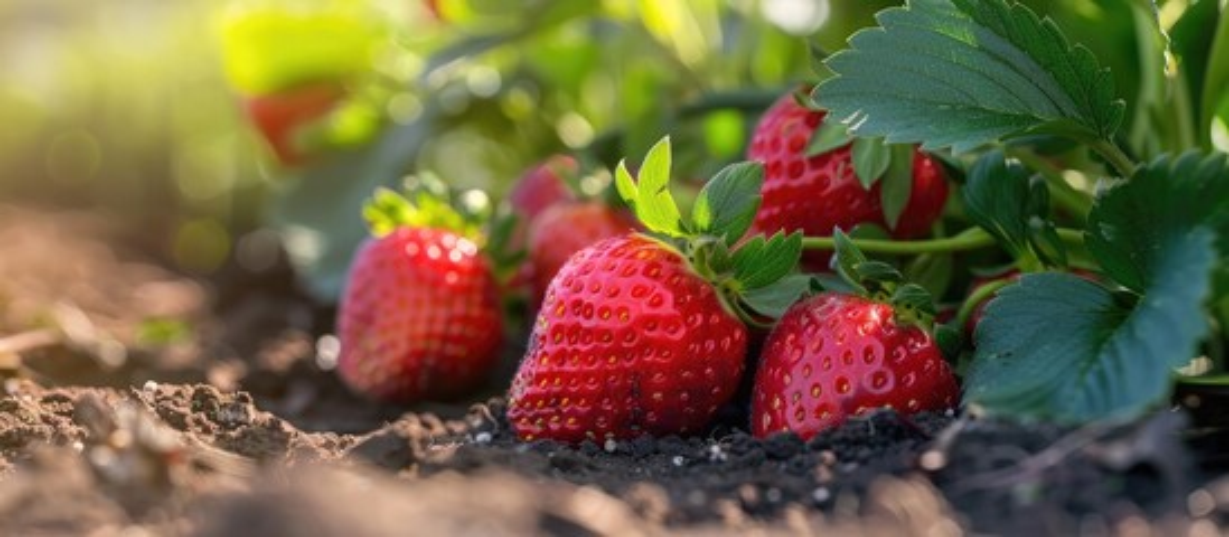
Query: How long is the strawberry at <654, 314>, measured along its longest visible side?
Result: 5.6 centimetres
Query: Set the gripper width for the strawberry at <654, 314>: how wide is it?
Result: 3.2 centimetres
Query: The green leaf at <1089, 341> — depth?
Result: 38.0 centimetres
